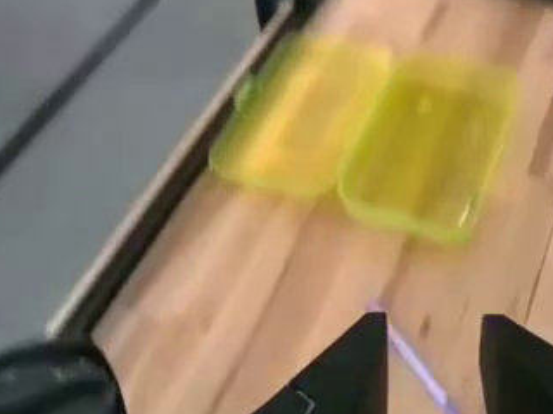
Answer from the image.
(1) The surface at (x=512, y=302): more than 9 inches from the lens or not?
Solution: Yes
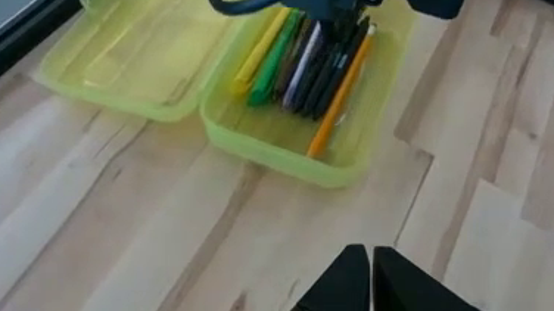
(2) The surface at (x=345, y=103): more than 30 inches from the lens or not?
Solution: No
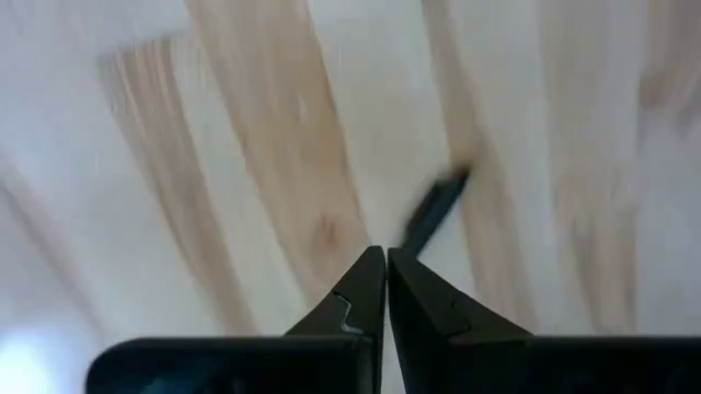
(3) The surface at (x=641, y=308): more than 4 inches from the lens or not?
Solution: Yes
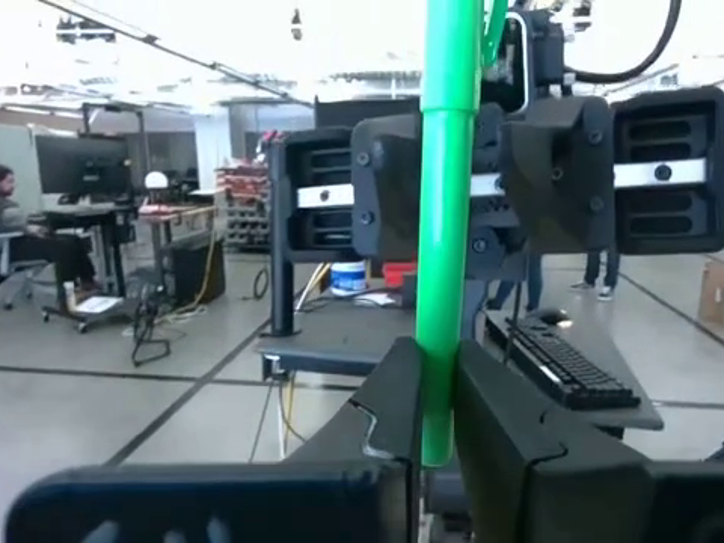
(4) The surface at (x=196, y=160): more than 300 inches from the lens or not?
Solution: No
